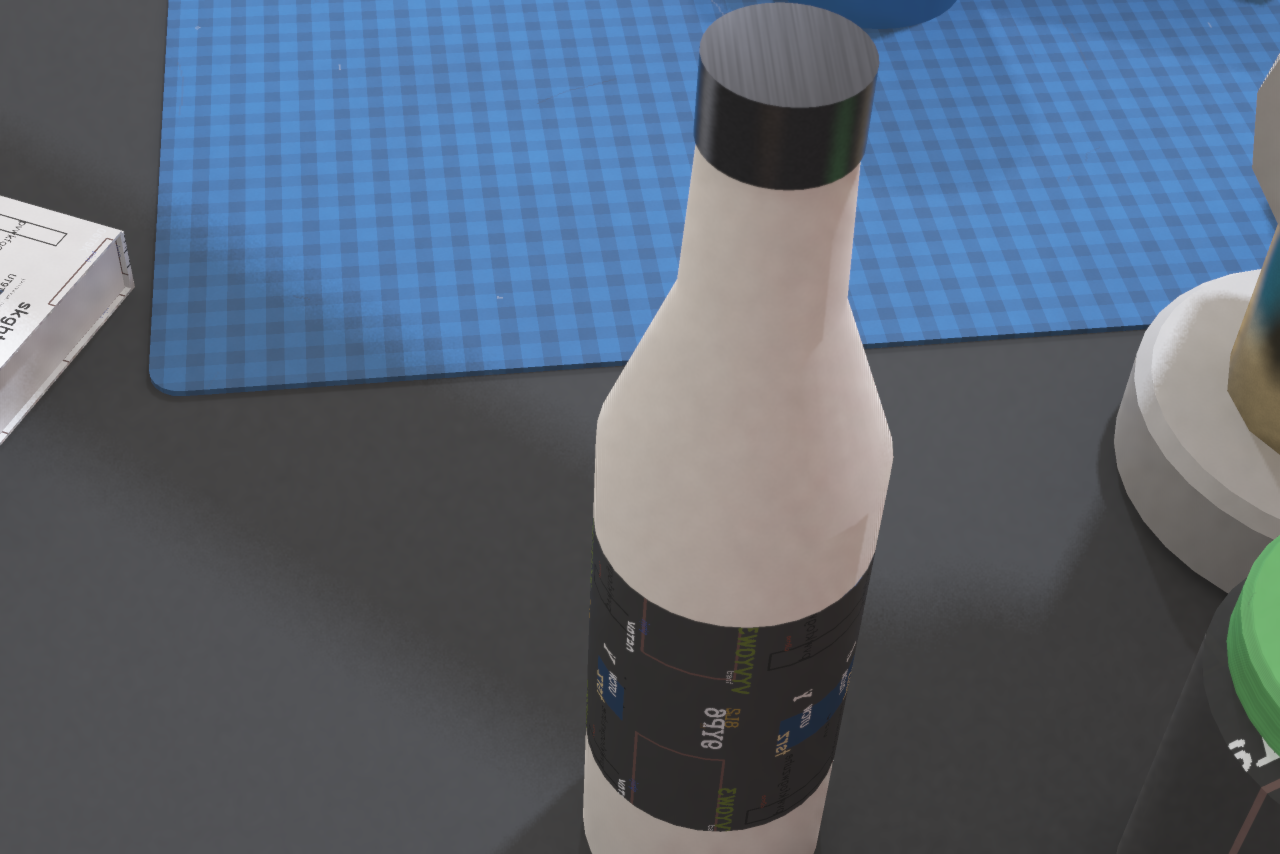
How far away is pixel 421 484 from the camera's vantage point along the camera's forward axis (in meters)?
0.56

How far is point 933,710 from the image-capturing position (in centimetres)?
50.7

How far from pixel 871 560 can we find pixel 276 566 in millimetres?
206

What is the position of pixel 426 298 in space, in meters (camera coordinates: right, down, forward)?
(-0.068, -0.041, 0.609)

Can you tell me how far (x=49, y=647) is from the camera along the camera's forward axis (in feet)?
1.67

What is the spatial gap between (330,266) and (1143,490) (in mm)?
265

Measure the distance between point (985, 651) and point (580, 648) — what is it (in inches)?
4.38

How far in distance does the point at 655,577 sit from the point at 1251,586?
126mm

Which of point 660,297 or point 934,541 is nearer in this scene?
point 934,541

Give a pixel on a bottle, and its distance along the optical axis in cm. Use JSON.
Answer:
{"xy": [741, 468], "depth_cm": 35.4}

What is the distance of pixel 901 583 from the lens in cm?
53.7

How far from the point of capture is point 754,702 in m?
0.40

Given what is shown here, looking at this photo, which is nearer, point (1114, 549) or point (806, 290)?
point (806, 290)

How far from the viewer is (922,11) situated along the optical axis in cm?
72.5

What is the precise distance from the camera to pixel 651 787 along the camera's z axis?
0.43 m

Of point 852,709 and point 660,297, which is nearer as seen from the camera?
point 852,709

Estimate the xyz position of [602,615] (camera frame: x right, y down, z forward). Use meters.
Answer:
(-0.008, 0.040, 0.404)

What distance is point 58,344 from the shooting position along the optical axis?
22.81 inches
